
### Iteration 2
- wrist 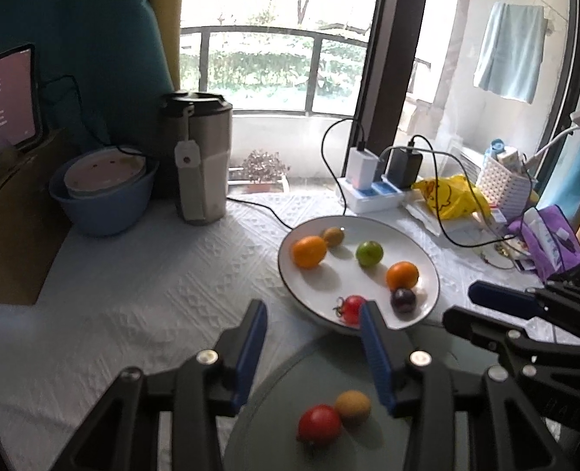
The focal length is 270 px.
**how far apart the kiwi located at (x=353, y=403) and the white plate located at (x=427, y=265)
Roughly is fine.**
7 inches.

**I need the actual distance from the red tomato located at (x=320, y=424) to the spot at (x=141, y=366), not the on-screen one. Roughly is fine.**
6 inches.

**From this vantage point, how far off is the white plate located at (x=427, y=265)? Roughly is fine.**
11 inches.


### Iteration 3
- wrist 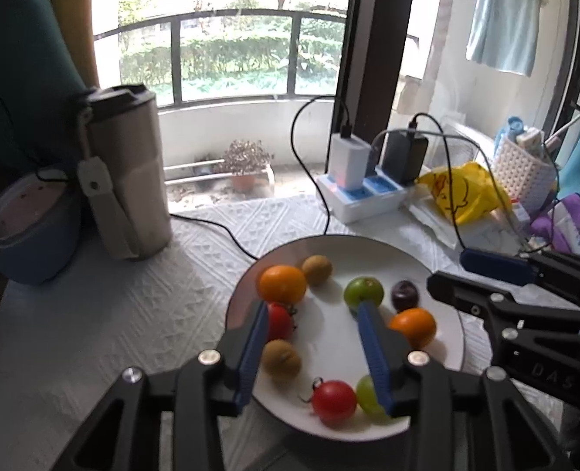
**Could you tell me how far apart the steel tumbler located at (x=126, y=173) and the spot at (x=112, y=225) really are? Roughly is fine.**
2 inches.

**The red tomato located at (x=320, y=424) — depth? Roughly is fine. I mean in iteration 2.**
6 inches.

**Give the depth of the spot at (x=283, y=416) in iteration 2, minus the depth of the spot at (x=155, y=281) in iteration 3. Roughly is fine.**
-2 inches.

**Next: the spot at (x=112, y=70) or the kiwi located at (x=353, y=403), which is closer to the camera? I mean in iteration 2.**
The kiwi located at (x=353, y=403).

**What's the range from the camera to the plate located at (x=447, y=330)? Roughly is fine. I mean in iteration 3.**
7 inches.

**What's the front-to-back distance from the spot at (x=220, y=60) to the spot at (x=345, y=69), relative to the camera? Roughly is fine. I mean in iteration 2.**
9 inches.

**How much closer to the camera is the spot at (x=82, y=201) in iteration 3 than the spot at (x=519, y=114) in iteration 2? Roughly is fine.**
35 inches.

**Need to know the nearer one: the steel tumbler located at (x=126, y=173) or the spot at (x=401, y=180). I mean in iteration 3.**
The steel tumbler located at (x=126, y=173).

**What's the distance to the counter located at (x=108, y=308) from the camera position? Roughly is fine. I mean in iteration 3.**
8 inches.

